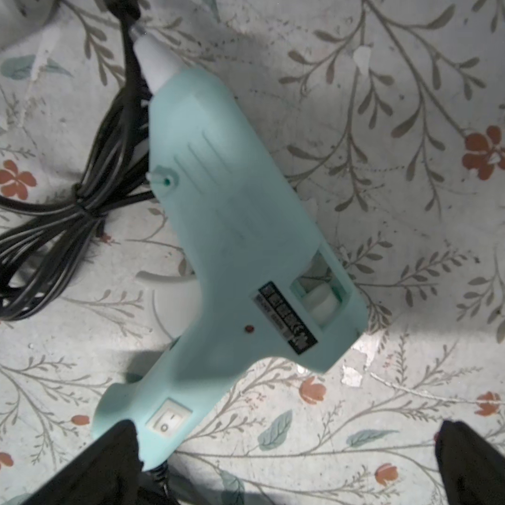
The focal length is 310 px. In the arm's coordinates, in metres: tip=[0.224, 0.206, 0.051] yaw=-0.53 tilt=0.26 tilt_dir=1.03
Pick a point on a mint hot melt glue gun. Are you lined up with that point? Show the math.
Mint hot melt glue gun: at (253, 243)
Going straight down, the gripper lands at: (296, 360)
Gap right in the image ≈ -0.014 m
Gap up in the image ≈ 0.053 m
Image right, in the arm's axes = (cos(yaw), sin(yaw)) = (cos(-0.53), sin(-0.53)) = (0.863, -0.506)
Image up, in the arm's axes = (-sin(yaw), cos(yaw)) = (0.506, 0.863)
Move = gap right × image right + gap up × image up = -0.014 × (0.863, -0.506) + 0.053 × (0.506, 0.863) = (0.015, 0.053) m
Goal = tip + move = (0.224, 0.206) + (0.015, 0.053) = (0.239, 0.259) m
Distance to move = √(0.015² + 0.053²) = 0.055 m
Lined up (within 0.02 m)? 0.055 ≥ 0.02, so no
